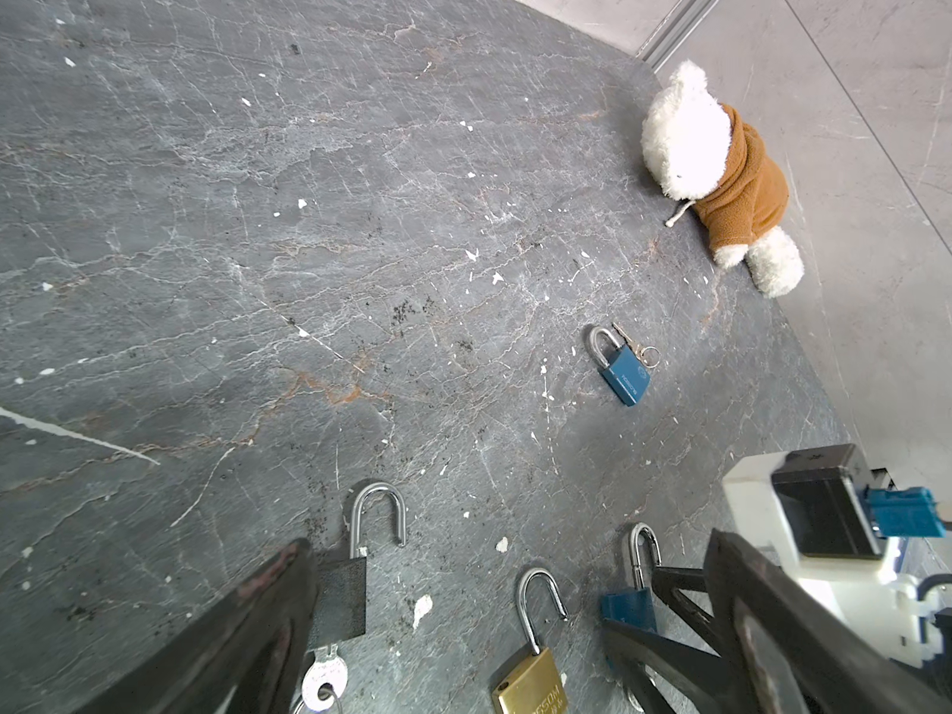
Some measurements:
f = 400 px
### Is the straight-line separation between the silver shackle seen at <531, 573> and the gripper's fingertips at most 30 cm?
Yes

### If someone slid the padlock seen at <531, 692> over to the silver shackle seen at <531, 573>, would it travel up or down in the frame?
up

